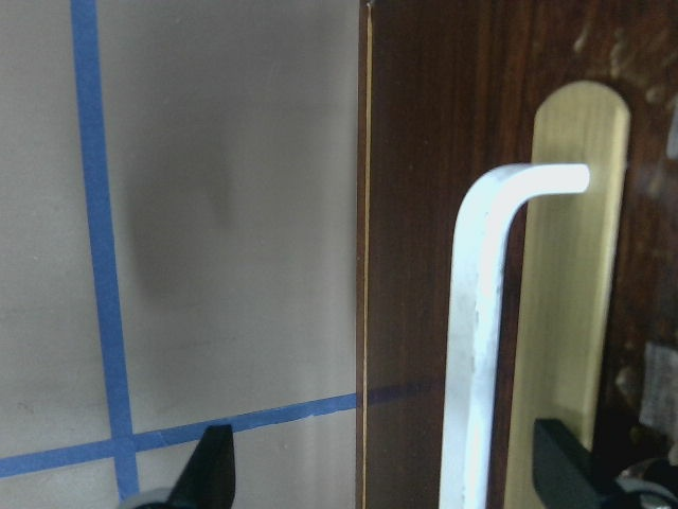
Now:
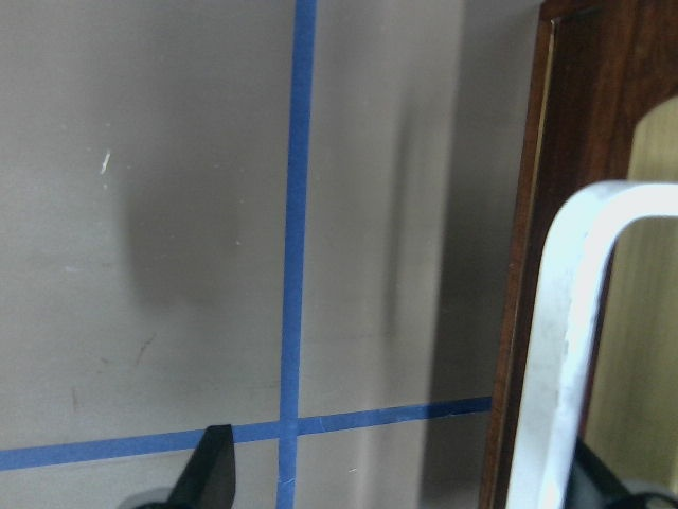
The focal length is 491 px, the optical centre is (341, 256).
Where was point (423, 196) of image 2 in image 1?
[248, 194]
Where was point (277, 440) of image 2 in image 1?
[112, 459]
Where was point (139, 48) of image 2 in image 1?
out of view
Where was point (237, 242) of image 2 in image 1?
[34, 257]
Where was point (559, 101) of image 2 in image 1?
[377, 87]
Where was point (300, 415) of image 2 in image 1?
[135, 431]
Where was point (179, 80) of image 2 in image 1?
out of view
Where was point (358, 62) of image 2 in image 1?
[152, 57]
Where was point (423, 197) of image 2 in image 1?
[248, 196]
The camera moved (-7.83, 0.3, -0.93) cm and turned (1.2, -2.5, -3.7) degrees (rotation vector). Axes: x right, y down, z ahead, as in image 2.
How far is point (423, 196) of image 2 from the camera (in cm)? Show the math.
Match in image 1: (248, 194)
Lens distortion: small
Corrected for the turn = (248, 194) rotated by (-1.2, 2.5, 3.7) degrees = (274, 200)
Shift in x = 274 − 423 = -149 px
Pixels from centre = 274 − 341 = -67 px
Depth = (focal length × move right − pixels from centre × move ahead) ÷ shift = (491 × (-7.83) − (-67) × (-0.93)) ÷ (-149) = (-3844.53 − 62.31) ÷ (-149) = -3906.84 ÷ (-149) = 26.2 cm
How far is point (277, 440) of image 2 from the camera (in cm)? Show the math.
Match in image 1: (112, 459)
Lens distortion: small
Corrected for the turn = (112, 459) rotated by (-1.2, 2.5, 3.7) degrees = (123, 453)
Shift in x = 123 − 277 = -154 px
Pixels from centre = 123 − 341 = -218 px
Depth = (focal length × move right − pixels from centre × move ahead) ÷ shift = (491 × (-7.83) − (-218) × (-0.93)) ÷ (-154) = (-3844.53 − 202.74) ÷ (-154) = -4047.27 ÷ (-154) = 26.3 cm
